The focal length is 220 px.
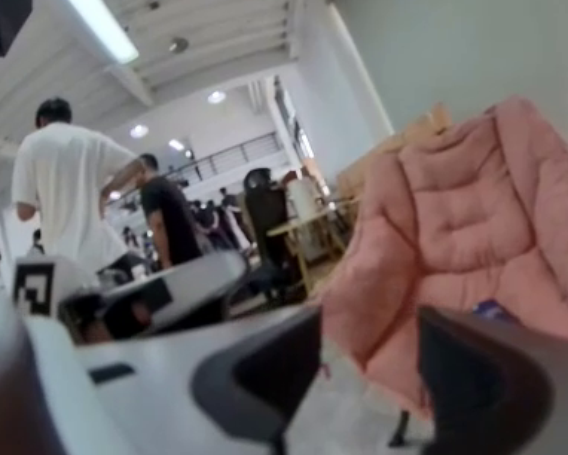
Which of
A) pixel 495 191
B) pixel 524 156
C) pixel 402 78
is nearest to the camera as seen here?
pixel 524 156

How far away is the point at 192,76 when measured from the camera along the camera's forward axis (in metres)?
2.644

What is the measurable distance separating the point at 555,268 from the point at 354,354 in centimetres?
39.9

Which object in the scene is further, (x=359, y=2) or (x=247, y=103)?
(x=247, y=103)

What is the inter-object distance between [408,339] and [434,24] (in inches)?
57.35

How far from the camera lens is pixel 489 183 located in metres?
0.461

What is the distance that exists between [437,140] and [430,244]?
1.202 feet

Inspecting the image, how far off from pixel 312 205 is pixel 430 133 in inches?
34.40

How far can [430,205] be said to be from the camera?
607 mm

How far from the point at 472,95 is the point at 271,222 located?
4.802ft

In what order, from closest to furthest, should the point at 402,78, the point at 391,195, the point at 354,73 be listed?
1. the point at 391,195
2. the point at 402,78
3. the point at 354,73

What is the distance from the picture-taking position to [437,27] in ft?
2.316

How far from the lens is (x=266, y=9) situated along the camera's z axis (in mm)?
1848

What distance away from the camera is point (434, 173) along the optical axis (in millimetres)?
601

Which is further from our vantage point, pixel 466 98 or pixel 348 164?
pixel 348 164

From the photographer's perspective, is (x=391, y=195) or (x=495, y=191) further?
(x=391, y=195)

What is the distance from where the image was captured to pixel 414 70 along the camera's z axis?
104.6 cm

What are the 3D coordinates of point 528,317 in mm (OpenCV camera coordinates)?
(405, 181, 227)

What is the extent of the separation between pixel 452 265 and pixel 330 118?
7.406ft

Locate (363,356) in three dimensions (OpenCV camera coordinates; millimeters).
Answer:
(132, 244, 373)

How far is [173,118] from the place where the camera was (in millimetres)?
4065

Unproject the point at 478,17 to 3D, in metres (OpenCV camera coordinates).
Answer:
(0.768, -0.946, 0.470)

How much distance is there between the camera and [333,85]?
6.088ft
